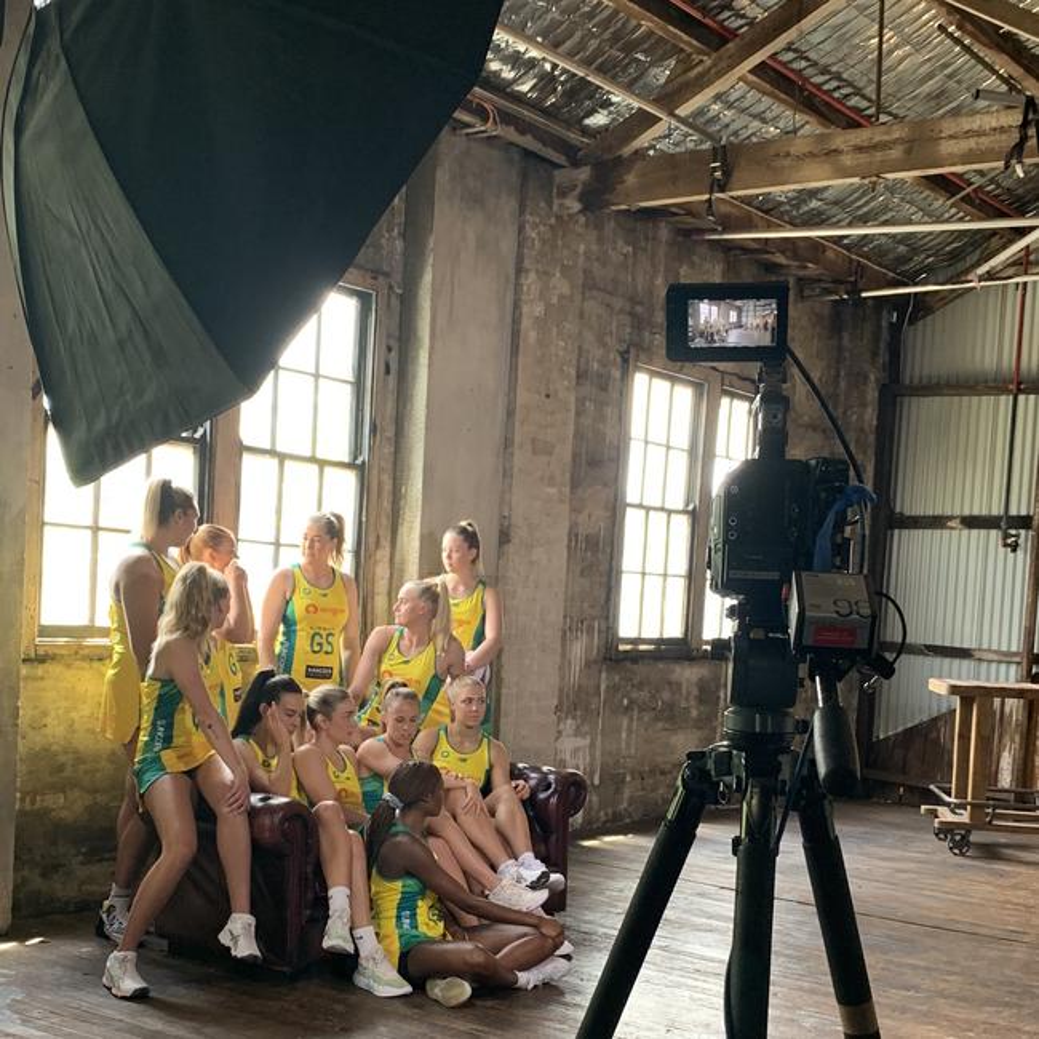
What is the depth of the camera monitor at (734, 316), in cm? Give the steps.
Edge pixels: (664, 321), (788, 321)
Real size ≈ 22.0 cm
Apparent size = 788 - 664 = 124 px
Focal length ≈ 1340 px
Depth = focal length × real size / apparent size = 1340 × 22.0 / 124 = 237.7 cm
